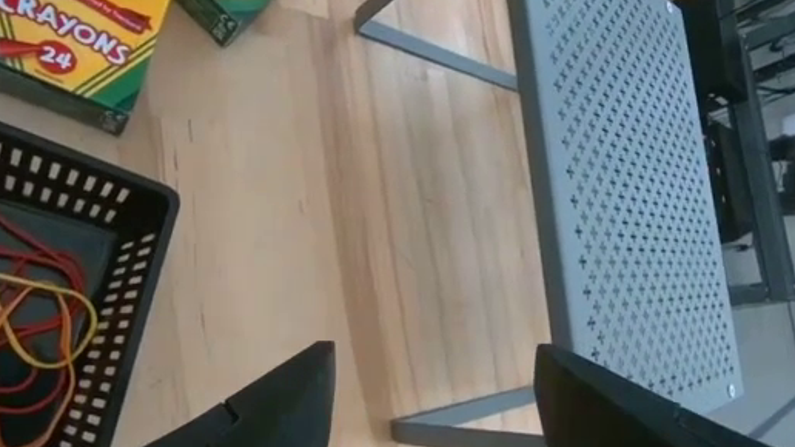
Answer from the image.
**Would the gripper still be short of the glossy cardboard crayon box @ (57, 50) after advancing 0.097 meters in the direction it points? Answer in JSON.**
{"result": true}

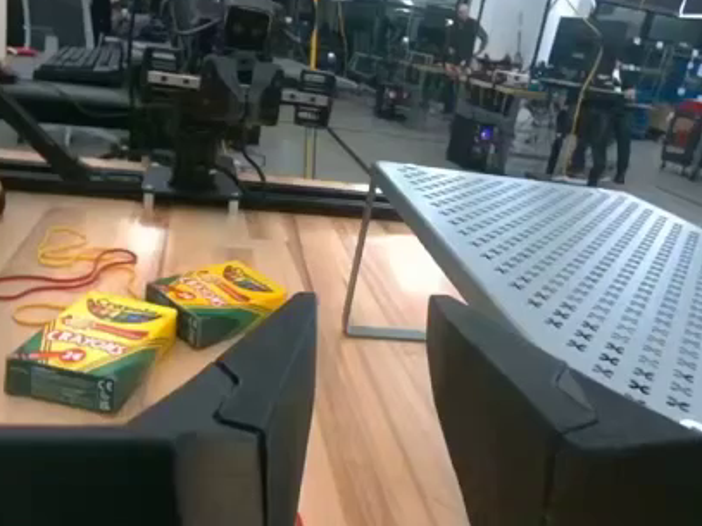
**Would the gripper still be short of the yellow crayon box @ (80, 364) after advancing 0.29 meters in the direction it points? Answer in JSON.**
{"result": false}

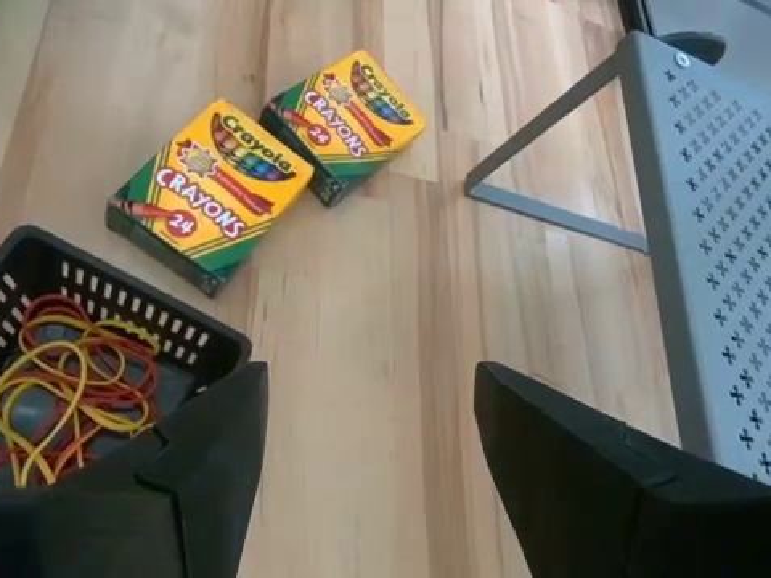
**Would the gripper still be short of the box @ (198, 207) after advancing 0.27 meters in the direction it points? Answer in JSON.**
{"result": false}

